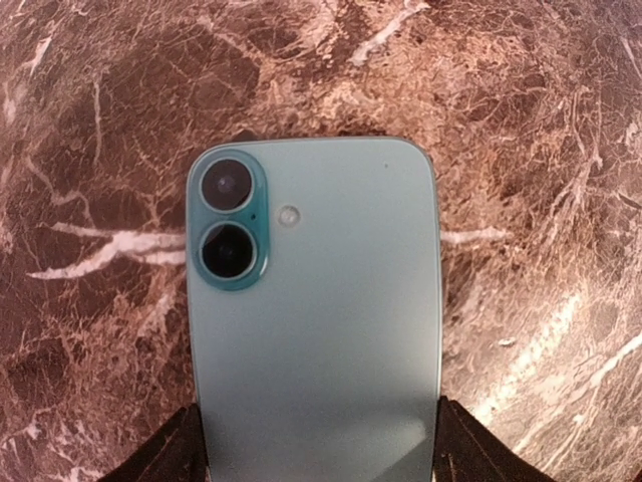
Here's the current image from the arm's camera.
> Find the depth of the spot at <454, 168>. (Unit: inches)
Around 3.9 in.
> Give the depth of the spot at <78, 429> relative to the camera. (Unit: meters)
0.096 m.
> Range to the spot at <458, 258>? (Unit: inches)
Close to 3.8 in.
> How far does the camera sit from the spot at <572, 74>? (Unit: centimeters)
It's 10.0 cm away.
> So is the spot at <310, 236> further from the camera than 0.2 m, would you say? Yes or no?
no
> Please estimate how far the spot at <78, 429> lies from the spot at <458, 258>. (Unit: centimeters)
14.8 cm or so.
